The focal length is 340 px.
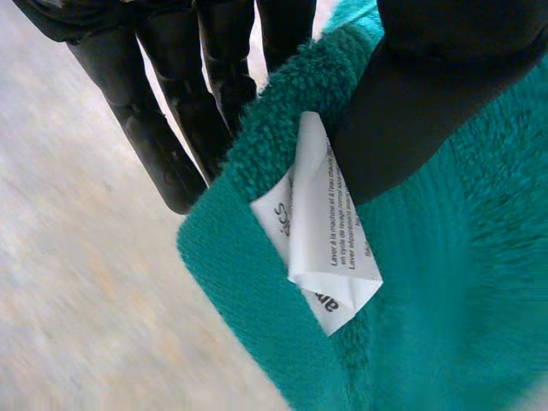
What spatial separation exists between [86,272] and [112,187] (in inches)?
6.20

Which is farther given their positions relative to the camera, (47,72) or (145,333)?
(47,72)

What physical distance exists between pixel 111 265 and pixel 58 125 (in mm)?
318

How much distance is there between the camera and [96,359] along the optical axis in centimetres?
51.5

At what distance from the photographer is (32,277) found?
0.557 metres

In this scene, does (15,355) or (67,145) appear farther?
(67,145)

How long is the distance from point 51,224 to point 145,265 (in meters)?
0.190

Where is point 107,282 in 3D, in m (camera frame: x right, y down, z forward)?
(-0.279, 0.123, 0.557)

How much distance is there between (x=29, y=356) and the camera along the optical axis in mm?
515

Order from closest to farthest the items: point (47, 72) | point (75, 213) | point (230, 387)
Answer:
point (230, 387) → point (75, 213) → point (47, 72)

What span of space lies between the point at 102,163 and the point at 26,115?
0.672 ft

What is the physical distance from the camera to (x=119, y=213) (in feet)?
1.969

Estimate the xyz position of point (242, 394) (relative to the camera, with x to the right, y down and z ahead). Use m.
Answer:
(-0.048, 0.280, 0.503)

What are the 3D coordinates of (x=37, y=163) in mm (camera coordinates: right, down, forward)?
(-452, -84, 633)

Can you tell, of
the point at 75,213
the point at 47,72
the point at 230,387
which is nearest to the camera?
the point at 230,387

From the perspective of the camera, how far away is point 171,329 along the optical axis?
534mm

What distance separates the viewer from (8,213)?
0.597 m

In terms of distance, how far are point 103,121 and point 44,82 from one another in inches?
6.69

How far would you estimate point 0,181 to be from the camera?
2.031ft

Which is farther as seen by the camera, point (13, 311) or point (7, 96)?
point (7, 96)

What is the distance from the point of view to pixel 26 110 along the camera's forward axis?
2.215 feet

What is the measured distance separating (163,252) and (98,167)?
216 mm

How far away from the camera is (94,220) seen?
0.595 meters
